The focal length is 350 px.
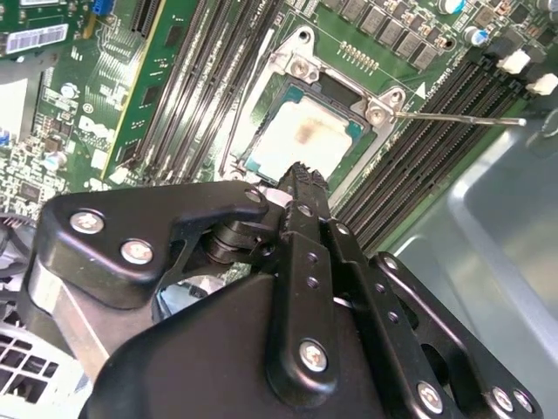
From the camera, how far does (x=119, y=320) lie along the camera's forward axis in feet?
0.213

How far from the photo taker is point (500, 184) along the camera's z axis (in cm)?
18.0

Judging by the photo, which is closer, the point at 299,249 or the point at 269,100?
the point at 299,249

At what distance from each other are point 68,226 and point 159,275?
1.9 cm

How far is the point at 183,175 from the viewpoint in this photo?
203 mm

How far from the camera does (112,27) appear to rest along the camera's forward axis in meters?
0.163

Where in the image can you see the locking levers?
(458, 117)

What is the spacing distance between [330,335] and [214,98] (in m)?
0.143

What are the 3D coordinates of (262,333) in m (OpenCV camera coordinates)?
(-0.003, 0.025, 0.070)

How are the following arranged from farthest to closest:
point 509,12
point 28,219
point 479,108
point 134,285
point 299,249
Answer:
point 28,219, point 479,108, point 509,12, point 299,249, point 134,285

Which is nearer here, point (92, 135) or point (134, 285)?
point (134, 285)

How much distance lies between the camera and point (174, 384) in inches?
2.07

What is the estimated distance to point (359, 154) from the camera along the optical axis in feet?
0.638

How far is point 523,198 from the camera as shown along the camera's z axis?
0.164m

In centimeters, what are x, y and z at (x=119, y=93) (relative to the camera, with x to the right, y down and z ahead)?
(-8.3, -6.0, 18.0)

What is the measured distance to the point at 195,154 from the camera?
0.645 ft

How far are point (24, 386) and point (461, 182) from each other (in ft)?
0.979

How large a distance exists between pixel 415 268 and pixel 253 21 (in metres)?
0.161
